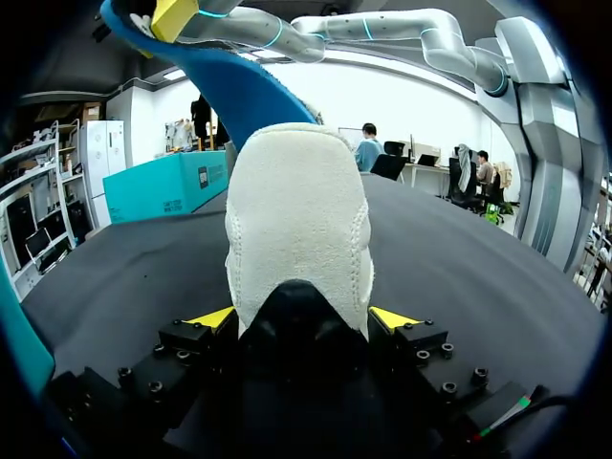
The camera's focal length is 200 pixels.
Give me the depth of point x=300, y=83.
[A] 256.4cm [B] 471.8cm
[A] 256.4cm

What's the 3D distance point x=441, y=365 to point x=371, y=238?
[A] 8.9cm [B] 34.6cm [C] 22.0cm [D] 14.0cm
[C] 22.0cm

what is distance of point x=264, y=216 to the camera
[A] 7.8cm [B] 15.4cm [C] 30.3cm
[A] 7.8cm

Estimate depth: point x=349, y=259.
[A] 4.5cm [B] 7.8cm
[B] 7.8cm

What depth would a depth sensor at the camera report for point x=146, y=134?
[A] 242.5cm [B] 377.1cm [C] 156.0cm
[A] 242.5cm

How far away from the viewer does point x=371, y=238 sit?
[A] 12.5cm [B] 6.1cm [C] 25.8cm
[C] 25.8cm

